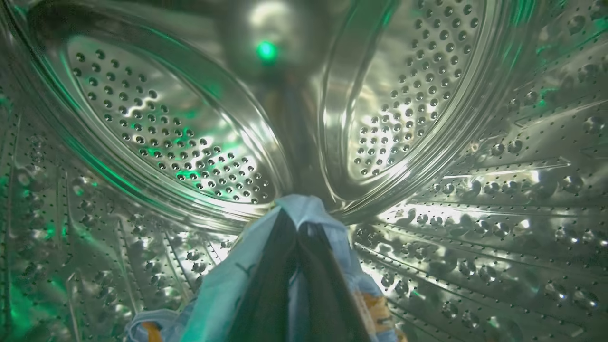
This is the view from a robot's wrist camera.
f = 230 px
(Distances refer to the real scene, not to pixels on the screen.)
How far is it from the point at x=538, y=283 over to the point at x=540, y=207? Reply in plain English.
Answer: approx 2.5 inches
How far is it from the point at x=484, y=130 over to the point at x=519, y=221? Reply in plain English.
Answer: approx 3.8 inches
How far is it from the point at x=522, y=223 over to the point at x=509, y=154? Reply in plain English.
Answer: approx 2.6 inches
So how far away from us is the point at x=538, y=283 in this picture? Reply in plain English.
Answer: About 6.6 inches.
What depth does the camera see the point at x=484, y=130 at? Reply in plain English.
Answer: The camera is 9.6 inches from the point at x=484, y=130.
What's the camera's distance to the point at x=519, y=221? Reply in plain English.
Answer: Maybe 7.8 inches.
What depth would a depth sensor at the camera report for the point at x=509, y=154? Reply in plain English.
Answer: It's 8.7 inches away.
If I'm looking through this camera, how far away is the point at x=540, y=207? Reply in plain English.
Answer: The depth is 7.4 inches.
